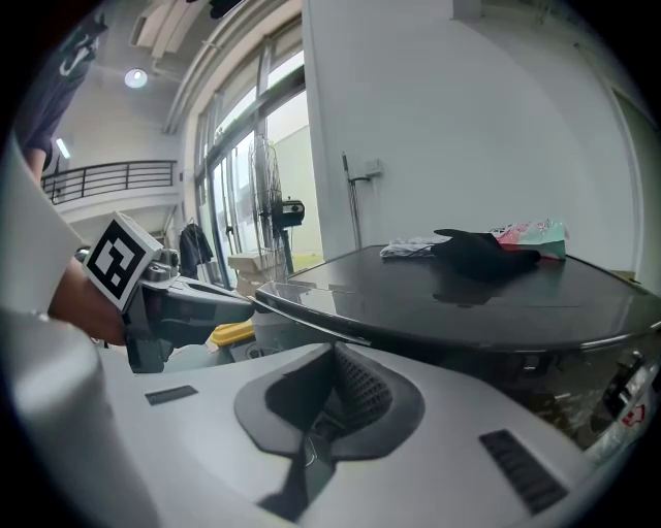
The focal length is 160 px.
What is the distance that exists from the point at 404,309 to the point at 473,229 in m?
0.805

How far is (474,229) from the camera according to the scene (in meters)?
0.589

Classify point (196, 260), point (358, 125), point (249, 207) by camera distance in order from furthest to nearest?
point (196, 260)
point (249, 207)
point (358, 125)

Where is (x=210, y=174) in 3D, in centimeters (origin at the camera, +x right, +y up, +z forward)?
(-241.5, 179.3, 236.1)

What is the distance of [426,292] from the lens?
0.472ft

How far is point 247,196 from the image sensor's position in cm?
191.2

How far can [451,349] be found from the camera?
0.086 meters

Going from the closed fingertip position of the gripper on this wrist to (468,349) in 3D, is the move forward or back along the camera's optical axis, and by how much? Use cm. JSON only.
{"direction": "back", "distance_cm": 2.7}

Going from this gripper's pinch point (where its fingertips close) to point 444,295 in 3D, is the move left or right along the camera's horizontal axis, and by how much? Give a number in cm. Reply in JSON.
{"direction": "right", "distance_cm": 11.8}

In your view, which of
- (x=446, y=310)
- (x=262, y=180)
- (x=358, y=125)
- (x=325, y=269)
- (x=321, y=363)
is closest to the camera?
(x=321, y=363)

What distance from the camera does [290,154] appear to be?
1.376 m

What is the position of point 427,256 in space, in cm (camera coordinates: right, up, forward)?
(19.1, 1.8, 28.5)

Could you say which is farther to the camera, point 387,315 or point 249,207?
point 249,207

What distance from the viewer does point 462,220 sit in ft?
2.001

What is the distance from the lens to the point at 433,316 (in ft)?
0.373

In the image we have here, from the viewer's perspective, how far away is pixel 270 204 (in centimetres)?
76.5

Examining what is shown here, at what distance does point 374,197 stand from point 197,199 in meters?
4.150

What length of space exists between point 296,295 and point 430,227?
2.547 feet

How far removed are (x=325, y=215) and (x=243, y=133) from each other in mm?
2105

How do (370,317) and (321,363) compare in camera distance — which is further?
(370,317)

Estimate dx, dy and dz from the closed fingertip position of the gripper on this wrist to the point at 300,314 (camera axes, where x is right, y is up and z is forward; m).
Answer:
(-0.025, 0.004, 0.045)

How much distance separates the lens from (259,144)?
1535 millimetres

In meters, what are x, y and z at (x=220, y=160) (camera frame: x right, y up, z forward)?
(-1.968, 1.852, 2.090)

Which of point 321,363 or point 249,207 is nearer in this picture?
point 321,363

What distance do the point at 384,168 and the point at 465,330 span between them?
86.6cm

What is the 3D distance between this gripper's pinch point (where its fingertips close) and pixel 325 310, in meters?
0.033

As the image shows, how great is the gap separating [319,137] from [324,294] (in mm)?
1103
